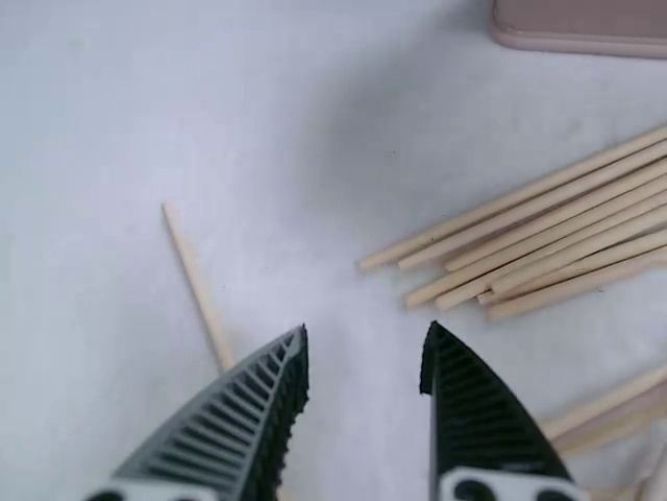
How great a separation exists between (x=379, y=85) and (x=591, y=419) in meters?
0.170

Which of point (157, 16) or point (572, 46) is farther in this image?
point (157, 16)

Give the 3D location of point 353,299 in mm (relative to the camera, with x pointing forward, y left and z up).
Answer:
(194, -8, -20)

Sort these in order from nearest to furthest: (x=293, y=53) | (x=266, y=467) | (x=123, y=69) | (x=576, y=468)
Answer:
(x=266, y=467), (x=576, y=468), (x=293, y=53), (x=123, y=69)

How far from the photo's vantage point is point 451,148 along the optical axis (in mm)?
209

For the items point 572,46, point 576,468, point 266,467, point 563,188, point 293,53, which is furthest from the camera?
point 293,53

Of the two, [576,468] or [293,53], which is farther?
[293,53]

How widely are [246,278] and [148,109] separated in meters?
0.128

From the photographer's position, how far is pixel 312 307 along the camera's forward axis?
198 mm

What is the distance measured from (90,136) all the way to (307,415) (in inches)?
8.11

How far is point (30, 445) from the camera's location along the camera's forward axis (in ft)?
0.680

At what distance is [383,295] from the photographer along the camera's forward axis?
19.2 centimetres

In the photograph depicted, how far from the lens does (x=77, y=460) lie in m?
0.199

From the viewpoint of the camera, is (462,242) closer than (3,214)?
Yes

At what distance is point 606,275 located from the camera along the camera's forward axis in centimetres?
17.0

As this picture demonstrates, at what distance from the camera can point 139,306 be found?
220 millimetres

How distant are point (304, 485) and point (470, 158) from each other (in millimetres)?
148

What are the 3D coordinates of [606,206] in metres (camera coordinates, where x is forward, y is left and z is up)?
(0.179, -0.103, 0.017)

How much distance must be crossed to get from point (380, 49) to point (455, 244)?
0.381ft

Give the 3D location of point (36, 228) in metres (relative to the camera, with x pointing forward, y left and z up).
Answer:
(0.256, 0.161, 0.012)

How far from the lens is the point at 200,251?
22.3cm

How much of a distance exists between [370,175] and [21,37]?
0.949ft

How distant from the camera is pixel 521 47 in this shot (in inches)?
8.60
